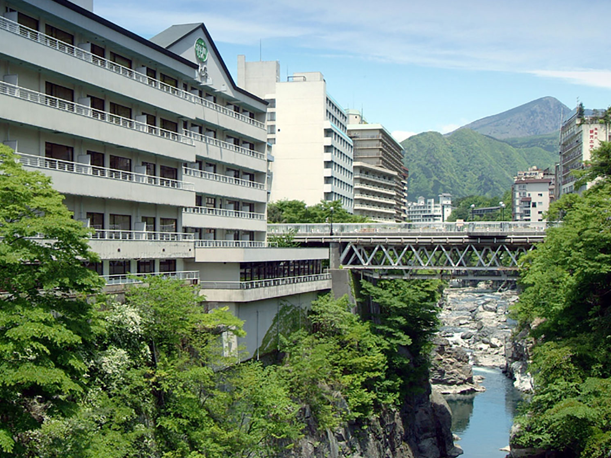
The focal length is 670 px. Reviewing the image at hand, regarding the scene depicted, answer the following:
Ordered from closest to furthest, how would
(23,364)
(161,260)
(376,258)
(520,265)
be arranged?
(23,364) → (161,260) → (520,265) → (376,258)

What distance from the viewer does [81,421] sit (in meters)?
24.3

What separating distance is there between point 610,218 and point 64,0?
32716 millimetres

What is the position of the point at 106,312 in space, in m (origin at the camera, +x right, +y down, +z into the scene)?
(-8.60, 3.62, 29.24)

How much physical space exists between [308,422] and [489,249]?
979 inches

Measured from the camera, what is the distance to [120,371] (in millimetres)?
28634

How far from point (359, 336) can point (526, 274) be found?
54.4ft

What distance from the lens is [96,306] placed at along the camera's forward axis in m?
30.8

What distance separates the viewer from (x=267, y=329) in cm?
4594

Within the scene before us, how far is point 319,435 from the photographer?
145ft

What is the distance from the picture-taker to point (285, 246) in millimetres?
58589

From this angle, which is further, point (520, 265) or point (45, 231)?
point (520, 265)

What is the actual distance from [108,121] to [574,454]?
1408 inches

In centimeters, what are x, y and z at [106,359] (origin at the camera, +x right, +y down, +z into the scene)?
(-833, 546, 2826)

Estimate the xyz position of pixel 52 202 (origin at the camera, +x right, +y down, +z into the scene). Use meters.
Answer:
(-8.66, -0.92, 23.14)

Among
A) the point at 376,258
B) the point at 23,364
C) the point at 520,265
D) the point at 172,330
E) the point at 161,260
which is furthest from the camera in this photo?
the point at 376,258

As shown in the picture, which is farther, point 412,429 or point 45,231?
point 412,429

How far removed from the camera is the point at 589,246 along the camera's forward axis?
4196 centimetres

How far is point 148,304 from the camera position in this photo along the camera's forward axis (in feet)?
105

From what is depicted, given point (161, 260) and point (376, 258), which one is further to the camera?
point (376, 258)

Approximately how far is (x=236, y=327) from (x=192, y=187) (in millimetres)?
11011

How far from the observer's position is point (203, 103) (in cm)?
4725

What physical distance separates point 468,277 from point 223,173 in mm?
22400
